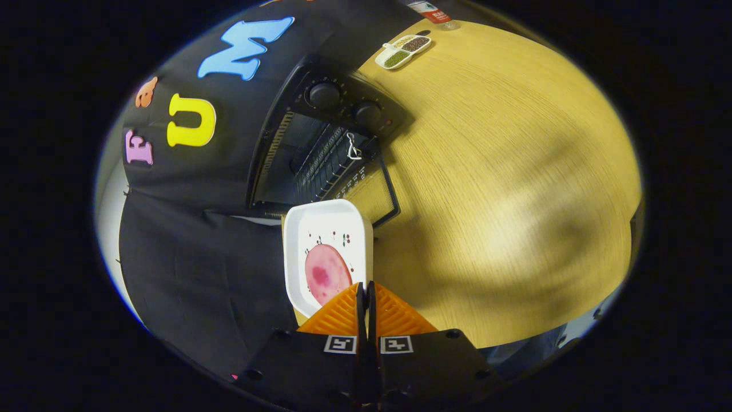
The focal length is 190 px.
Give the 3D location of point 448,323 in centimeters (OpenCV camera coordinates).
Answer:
(9.8, 15.9, 18.4)

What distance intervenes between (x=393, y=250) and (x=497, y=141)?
213 mm

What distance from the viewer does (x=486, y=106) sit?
0.511 feet

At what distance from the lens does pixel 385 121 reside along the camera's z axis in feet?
0.768

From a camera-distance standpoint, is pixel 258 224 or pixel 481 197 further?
pixel 258 224

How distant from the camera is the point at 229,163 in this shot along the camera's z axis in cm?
70.2

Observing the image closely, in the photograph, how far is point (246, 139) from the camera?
0.628 meters

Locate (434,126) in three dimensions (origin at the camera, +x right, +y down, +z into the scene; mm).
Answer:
(86, -134, 218)

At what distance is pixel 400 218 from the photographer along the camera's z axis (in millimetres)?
258

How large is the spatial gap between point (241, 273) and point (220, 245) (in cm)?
19.5

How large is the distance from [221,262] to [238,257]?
0.110m

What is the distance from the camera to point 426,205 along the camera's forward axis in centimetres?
22.6

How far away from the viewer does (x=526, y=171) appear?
0.131m

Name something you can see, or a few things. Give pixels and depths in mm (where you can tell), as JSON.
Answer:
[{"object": "toaster oven", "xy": [319, 143]}, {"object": "tabletop", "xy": [502, 189], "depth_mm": 152}, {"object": "bottle", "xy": [436, 13]}, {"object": "white dish", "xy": [297, 240], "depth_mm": 229}, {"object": "divided condiment tray", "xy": [403, 51]}]

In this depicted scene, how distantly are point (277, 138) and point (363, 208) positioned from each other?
188 millimetres

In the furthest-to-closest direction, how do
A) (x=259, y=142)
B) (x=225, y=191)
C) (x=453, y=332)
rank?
(x=225, y=191) → (x=259, y=142) → (x=453, y=332)

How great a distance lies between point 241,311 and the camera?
0.632 meters

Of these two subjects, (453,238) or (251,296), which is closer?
(453,238)
